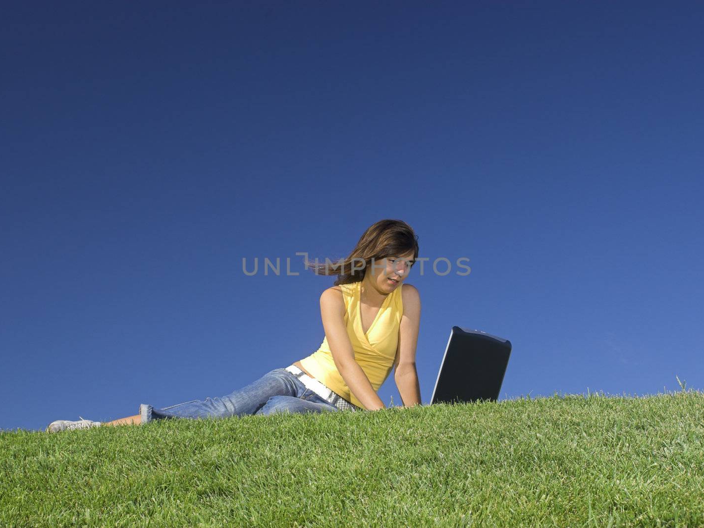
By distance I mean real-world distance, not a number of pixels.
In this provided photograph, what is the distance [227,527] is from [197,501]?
61 centimetres

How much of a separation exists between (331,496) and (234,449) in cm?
138

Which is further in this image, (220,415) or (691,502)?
(220,415)

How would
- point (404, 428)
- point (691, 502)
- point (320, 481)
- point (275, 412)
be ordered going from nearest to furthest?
point (691, 502) < point (320, 481) < point (404, 428) < point (275, 412)

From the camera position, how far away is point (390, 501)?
377 centimetres

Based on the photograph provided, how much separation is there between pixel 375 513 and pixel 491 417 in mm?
2141

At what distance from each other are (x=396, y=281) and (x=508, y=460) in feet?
10.1

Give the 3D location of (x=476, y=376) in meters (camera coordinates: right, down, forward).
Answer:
(1.39, 1.26, 6.87)

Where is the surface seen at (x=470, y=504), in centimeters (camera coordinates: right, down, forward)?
(71, 143, 366)

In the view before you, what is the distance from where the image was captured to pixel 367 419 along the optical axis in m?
5.71

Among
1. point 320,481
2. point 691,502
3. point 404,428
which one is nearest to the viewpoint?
point 691,502

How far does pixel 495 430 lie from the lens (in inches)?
196

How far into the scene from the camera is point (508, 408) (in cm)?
588

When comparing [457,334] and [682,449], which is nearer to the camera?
[682,449]

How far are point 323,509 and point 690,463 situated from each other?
2453 millimetres

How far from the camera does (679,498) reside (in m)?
3.54

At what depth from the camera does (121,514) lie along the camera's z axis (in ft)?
13.6

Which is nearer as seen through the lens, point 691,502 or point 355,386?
point 691,502

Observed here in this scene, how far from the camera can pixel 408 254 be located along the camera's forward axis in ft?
23.1

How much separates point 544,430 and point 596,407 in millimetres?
1101

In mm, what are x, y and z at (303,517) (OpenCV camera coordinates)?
(-293, 1548, 3762)

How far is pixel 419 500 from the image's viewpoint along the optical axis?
3.76 metres

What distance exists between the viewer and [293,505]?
3.91 m
